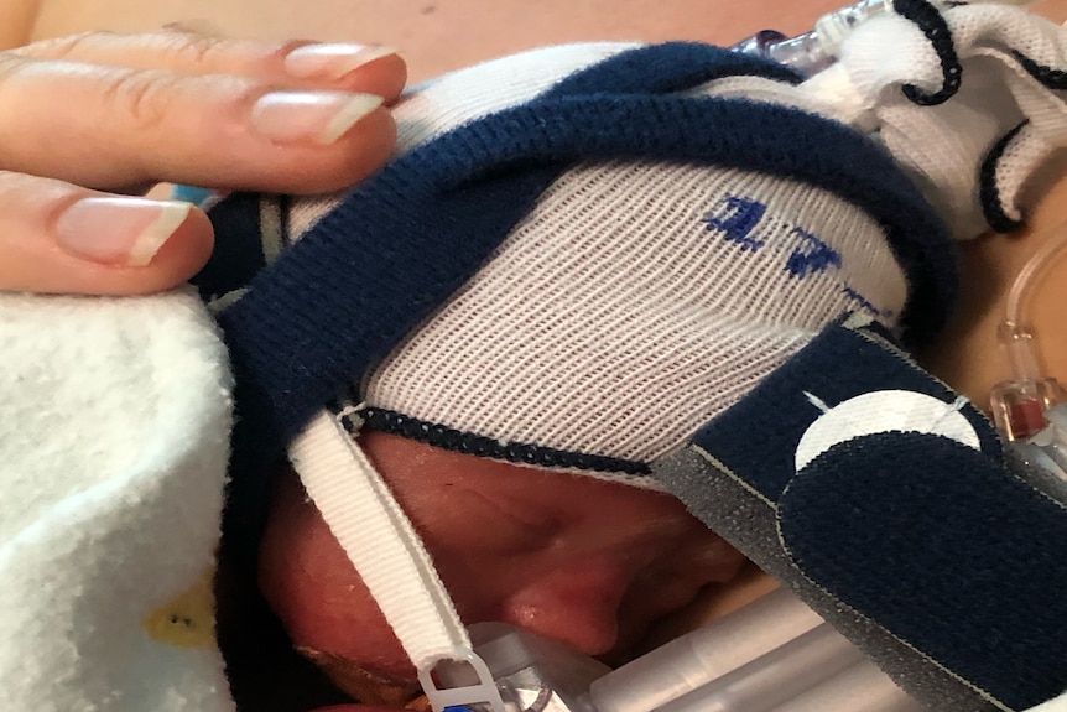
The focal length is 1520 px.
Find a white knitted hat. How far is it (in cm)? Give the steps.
Position in the image: (633, 263)
Edge pixels: (271, 347), (910, 188)
Apparent size = √((910 - 271)² + (347 - 188)²) = 658 px
Actual size ≈ 7.5 cm
Distance from the camera = focal length · actual size / apparent size = 1520 · 7.5 / 658 = 17.3 cm
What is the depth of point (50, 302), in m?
0.175
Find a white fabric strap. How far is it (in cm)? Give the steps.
Position in the image: (379, 542)
Edge pixels: (310, 424), (451, 659)
Apparent size = √((451 - 310)² + (659 - 424)²) = 274 px
Actual size ≈ 3.1 cm
Distance from the camera = focal length · actual size / apparent size = 1520 · 3.1 / 274 = 17.2 cm
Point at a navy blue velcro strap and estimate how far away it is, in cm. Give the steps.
Position in the image: (795, 410)
Edge pixels: (696, 445), (916, 365)
Apparent size = √((916 - 696)² + (445 - 365)²) = 234 px
Actual size ≈ 2.6 cm
Distance from the camera = focal length · actual size / apparent size = 1520 · 2.6 / 234 = 16.9 cm
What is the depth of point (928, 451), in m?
0.155
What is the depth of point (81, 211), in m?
0.174
